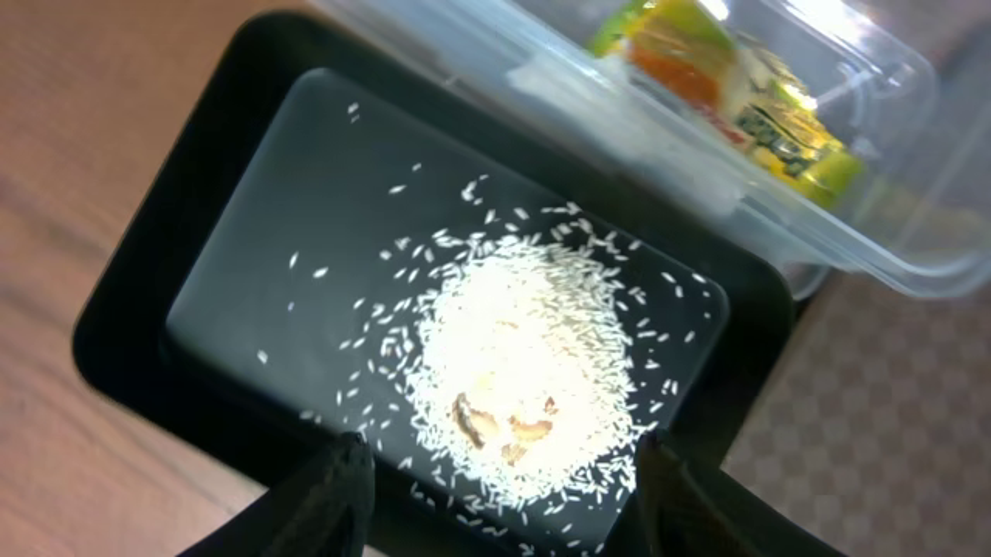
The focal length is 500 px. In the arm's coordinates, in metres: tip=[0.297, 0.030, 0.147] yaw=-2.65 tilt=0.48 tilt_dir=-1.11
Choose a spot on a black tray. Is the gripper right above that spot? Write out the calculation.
Black tray: pixel (233, 416)
Going straight down, the gripper lands at: (491, 357)
Error right in the picture ~ -0.127 m
Error up in the picture ~ -0.031 m
Picture right, in the arm's axes = (cos(yaw), sin(yaw)) = (cos(-2.65), sin(-2.65)) = (-0.882, -0.472)
Picture up, in the arm's axes = (-sin(yaw), cos(yaw)) = (0.472, -0.882)
Move = error right * picture right + error up * picture up = -0.127 * (-0.882, -0.472) + (-0.031) * (0.472, -0.882) = (0.097, 0.087) m
New position = tip + move = (0.297, 0.030) + (0.097, 0.087) = (0.394, 0.117) m
Distance to move = sqrt(0.097**2 + 0.087**2) = 0.130 m
Lined up (within 0.02 m)? 0.130 >= 0.02, so no
